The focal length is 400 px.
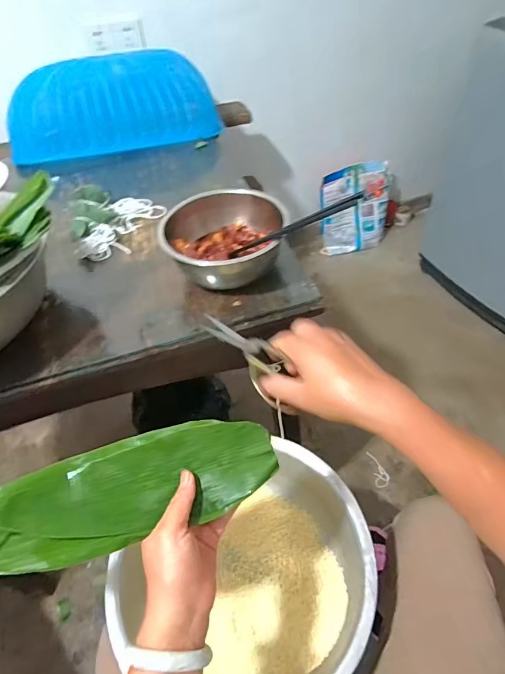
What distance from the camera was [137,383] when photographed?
2.659 ft

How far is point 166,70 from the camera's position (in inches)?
35.64

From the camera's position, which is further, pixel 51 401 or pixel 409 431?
pixel 51 401

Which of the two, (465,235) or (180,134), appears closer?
(180,134)

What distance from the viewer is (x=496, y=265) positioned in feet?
5.974

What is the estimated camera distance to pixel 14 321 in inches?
20.89

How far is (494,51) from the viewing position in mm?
1519

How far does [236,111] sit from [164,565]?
128.1cm

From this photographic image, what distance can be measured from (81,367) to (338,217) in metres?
1.548

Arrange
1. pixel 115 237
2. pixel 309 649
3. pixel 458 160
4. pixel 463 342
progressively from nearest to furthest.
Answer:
pixel 309 649
pixel 115 237
pixel 463 342
pixel 458 160

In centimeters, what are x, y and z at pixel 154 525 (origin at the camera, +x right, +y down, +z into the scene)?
(-9.2, 17.7, 37.4)

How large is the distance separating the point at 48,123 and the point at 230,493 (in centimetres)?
90.9

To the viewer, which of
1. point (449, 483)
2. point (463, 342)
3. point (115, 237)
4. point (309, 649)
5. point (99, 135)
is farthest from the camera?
point (463, 342)

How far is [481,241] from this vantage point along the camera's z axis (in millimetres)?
1864

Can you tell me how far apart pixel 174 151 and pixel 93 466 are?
790 millimetres

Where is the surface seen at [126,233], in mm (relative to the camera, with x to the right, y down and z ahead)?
(-228, -188, 722)

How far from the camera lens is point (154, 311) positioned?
0.586m

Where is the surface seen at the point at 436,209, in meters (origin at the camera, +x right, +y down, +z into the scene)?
(0.932, -0.644, 2.025)

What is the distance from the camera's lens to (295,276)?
661 mm

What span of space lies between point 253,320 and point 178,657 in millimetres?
384

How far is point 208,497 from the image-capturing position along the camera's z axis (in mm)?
403

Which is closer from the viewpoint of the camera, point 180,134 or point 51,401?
point 51,401

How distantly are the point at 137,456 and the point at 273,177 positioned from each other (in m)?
1.603
